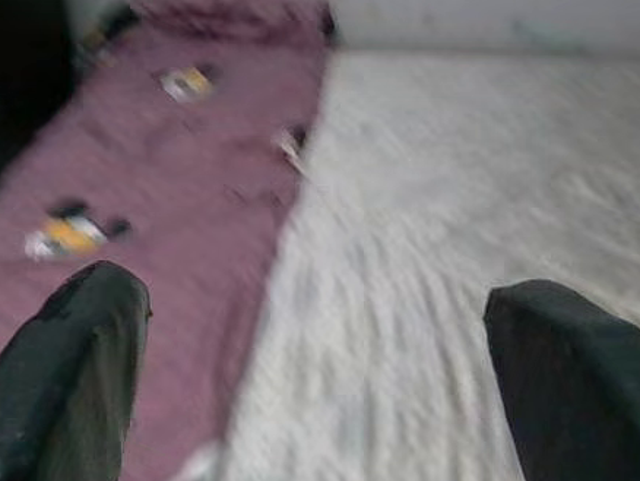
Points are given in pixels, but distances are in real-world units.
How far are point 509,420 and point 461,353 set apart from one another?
21.65 inches

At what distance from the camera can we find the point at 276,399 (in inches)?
22.34

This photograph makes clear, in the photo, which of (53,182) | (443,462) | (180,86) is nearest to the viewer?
(443,462)

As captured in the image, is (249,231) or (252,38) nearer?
(249,231)

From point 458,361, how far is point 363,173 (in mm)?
387

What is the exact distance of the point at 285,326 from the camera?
64.7cm

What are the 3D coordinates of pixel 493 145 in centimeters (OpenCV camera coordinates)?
(27.9, -15.3, 100.0)

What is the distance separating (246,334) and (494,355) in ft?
1.740

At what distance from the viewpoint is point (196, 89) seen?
1075 millimetres

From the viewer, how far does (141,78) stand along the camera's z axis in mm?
1115

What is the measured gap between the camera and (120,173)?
2.829 ft

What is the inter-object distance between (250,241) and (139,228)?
0.489ft

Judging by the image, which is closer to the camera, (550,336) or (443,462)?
(550,336)

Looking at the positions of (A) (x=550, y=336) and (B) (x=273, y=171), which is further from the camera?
(B) (x=273, y=171)

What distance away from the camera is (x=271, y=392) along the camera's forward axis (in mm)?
574

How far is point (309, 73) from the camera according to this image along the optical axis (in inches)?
45.32

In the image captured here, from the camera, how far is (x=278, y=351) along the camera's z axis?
61.9cm

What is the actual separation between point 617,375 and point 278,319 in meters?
0.598

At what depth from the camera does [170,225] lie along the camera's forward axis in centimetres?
76.0

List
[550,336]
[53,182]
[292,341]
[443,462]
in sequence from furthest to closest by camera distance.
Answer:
[53,182] → [292,341] → [443,462] → [550,336]

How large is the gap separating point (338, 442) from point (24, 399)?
0.502m

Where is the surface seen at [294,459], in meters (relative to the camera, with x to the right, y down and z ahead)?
(-0.023, 0.194, 0.515)

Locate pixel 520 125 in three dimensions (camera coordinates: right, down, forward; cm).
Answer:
(34.4, -19.8, 106.7)
